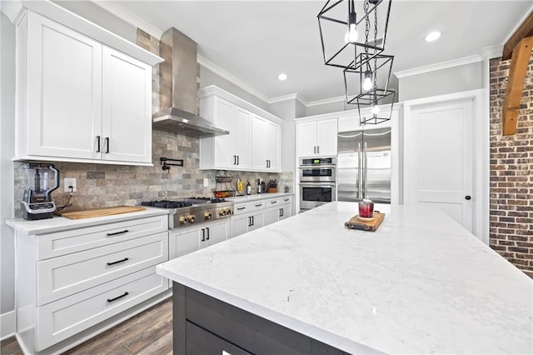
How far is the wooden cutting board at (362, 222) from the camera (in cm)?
133.1
